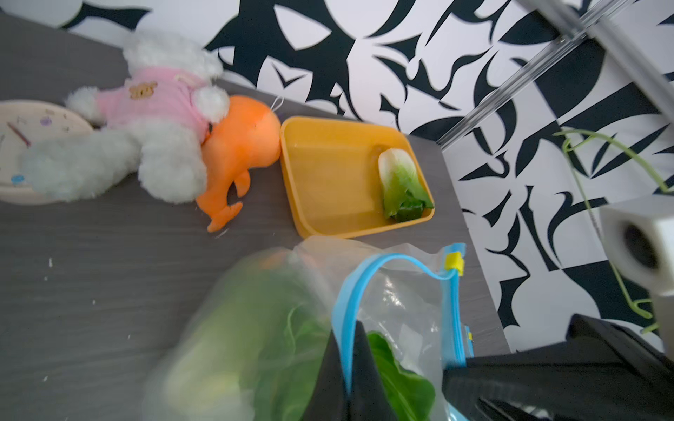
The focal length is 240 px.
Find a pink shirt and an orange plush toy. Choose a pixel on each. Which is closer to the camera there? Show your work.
Pink shirt: at (155, 94), depth: about 32.5 cm
Orange plush toy: at (242, 145), depth: about 37.8 cm
Compare the depths: 32.5 < 37.8
Closer: pink shirt
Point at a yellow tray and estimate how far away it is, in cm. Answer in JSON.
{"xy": [331, 151], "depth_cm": 56.5}
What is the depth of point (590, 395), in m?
0.094
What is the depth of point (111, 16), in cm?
39.0
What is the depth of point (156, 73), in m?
0.342
